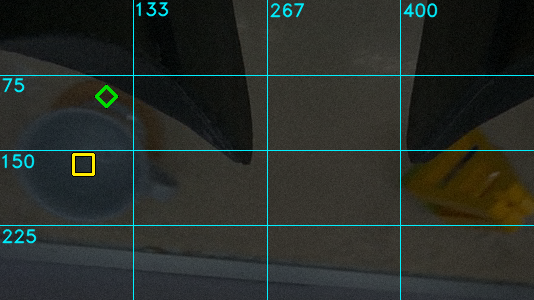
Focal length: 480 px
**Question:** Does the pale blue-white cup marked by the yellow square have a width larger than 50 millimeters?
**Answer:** yes

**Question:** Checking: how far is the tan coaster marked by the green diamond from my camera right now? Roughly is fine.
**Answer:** approximately 417 millimeters

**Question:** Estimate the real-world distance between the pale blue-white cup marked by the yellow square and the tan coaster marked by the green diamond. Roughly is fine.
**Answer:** approximately 66 millimeters

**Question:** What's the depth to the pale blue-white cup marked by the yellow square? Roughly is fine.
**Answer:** approximately 394 millimeters

